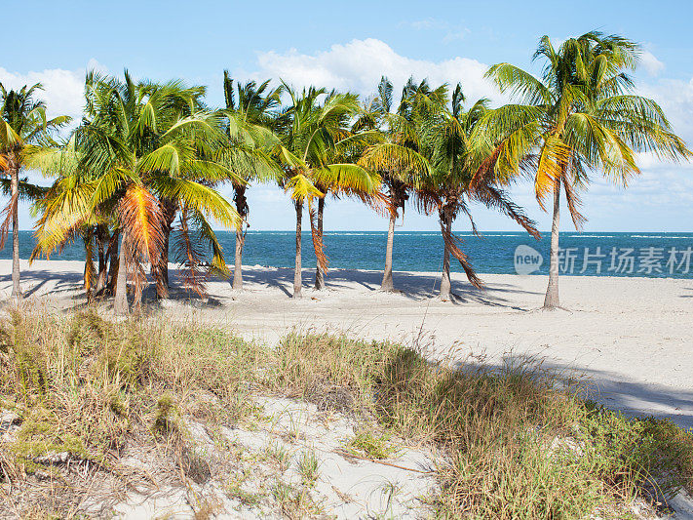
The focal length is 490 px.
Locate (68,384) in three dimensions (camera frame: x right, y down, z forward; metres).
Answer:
(-2.57, 1.16, 4.50)

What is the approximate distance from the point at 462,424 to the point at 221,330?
4.23 metres

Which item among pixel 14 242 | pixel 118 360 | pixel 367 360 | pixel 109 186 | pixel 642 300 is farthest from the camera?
pixel 642 300

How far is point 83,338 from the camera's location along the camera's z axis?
5.52 meters

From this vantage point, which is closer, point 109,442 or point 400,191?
point 109,442

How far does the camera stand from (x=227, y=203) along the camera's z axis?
11106 millimetres

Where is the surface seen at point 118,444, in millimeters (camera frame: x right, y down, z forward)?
(-1860, 1502, 3964)

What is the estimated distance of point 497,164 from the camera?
13682 millimetres

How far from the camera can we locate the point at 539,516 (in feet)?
12.1

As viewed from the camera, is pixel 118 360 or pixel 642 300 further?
pixel 642 300

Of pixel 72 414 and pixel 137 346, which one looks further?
pixel 137 346

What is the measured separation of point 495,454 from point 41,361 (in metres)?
4.21

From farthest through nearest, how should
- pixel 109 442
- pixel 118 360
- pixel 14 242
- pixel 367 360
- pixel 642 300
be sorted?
pixel 642 300 → pixel 14 242 → pixel 367 360 → pixel 118 360 → pixel 109 442

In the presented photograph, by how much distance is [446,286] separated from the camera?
19022mm

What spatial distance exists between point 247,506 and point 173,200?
41.6 ft

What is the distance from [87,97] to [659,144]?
48.0 ft

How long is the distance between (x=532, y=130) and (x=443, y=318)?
5.81 m

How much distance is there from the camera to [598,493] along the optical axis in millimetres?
4228

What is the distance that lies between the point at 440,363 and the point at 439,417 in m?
0.97

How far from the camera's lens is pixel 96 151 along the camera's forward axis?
10.7 metres

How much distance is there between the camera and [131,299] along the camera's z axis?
15.7 metres

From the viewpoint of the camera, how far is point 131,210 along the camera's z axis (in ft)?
34.3

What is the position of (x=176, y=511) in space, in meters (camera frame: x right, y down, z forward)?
(-1.23, 1.83, 3.54)
